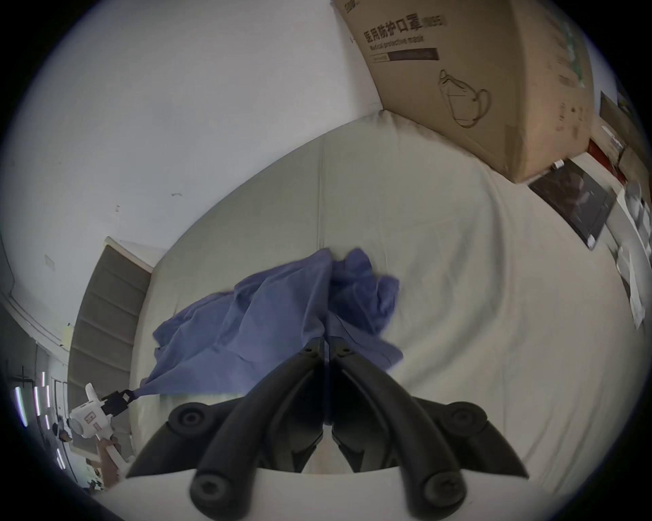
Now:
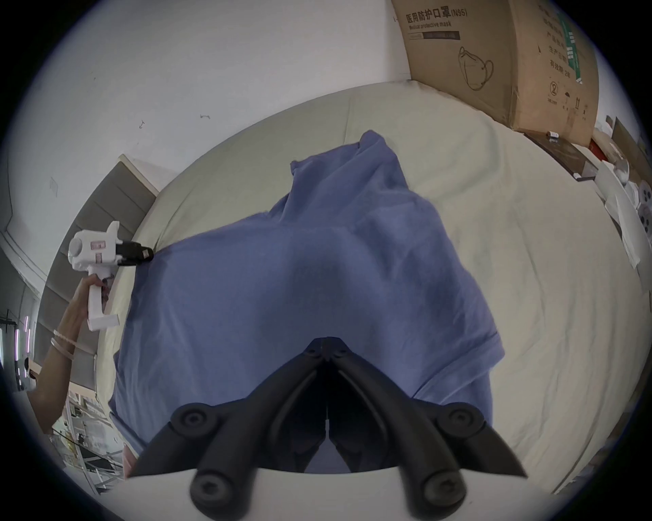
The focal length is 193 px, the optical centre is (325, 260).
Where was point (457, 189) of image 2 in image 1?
[442, 355]
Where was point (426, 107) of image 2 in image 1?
[408, 172]
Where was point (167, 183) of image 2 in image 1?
[159, 259]
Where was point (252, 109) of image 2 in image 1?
[222, 179]
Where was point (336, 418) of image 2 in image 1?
on the gripper
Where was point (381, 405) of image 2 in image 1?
on the gripper
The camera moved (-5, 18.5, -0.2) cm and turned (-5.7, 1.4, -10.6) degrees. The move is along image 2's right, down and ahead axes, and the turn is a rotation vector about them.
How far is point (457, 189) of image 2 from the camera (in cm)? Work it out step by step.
Same point in image 1: (442, 355)
Lens distortion: too large to triangulate
Estimated depth ≈ 17.8 cm
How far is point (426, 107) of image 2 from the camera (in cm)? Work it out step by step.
Same point in image 1: (408, 172)
Lens distortion: too large to triangulate
Estimated depth ≈ 31.4 cm
